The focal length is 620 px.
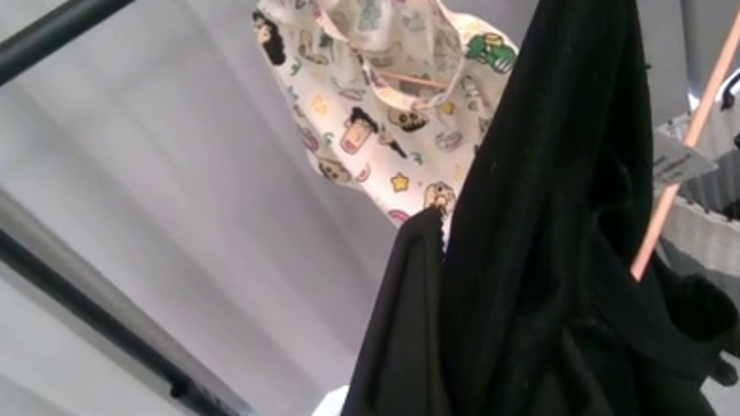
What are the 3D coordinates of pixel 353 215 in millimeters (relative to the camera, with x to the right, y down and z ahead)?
(-34, 17, 1289)

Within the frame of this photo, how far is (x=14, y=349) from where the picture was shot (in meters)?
1.03

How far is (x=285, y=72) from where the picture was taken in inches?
29.07

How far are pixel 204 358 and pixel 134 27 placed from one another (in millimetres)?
661

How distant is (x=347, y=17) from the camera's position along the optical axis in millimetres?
638

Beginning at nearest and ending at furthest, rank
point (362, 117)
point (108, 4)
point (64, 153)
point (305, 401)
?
point (108, 4) < point (362, 117) < point (64, 153) < point (305, 401)

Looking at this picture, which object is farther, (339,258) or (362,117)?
(339,258)

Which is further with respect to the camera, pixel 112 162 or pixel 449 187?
pixel 112 162

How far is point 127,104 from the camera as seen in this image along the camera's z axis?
3.197ft

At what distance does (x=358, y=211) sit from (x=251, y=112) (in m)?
0.33

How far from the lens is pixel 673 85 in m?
1.54

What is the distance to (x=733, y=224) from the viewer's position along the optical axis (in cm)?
89.4

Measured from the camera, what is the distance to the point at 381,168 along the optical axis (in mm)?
781

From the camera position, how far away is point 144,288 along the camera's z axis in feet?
3.69

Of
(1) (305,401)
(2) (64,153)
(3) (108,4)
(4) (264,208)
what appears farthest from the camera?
(1) (305,401)

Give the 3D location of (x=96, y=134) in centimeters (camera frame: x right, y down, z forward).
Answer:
(-41.9, -11.2, 97.2)

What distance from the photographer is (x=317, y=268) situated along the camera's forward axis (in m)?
1.30

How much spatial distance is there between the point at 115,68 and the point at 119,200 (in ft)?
0.72

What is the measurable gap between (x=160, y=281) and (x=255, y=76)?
16.23 inches

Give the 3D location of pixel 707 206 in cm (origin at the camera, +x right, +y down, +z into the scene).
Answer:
(69.6, -0.4, 123.7)

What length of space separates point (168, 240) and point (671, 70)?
123.7cm

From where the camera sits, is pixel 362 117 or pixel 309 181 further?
pixel 309 181

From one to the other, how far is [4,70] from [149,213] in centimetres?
59.8
